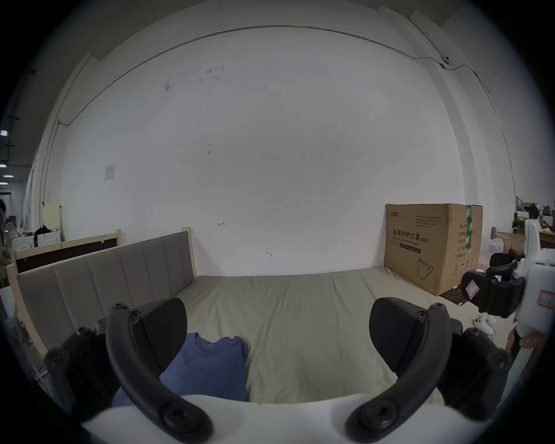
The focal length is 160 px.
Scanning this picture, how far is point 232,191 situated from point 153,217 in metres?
0.736

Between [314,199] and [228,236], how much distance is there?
65.3 centimetres

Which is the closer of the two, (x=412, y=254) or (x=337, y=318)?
(x=337, y=318)

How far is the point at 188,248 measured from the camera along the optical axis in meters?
1.061

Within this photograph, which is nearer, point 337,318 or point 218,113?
point 337,318

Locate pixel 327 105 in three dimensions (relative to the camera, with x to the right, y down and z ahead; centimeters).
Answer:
(39.3, -92.1, 104.4)

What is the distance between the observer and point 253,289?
0.919m

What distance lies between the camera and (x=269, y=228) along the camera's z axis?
1.123 meters

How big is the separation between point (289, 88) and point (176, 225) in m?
1.416

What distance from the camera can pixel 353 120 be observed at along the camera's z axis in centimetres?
104.8

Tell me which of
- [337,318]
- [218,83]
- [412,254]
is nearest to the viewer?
[337,318]

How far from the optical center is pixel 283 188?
1.102 metres

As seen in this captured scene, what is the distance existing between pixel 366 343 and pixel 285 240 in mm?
814

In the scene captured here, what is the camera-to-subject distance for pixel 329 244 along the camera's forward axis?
3.713 feet

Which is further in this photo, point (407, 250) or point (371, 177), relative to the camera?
point (371, 177)

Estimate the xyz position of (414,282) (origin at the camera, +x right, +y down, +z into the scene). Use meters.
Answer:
(0.855, 0.375, 0.753)

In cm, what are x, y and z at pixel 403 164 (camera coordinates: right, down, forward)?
(105.9, -49.6, 106.4)

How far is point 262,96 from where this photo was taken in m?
1.043

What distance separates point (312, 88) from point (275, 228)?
3.857 ft

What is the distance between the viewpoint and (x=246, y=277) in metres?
1.119

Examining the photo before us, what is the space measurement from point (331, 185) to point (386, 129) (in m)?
0.750

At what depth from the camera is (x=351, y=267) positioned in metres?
1.144

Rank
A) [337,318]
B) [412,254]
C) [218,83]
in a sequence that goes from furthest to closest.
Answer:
[218,83]
[412,254]
[337,318]
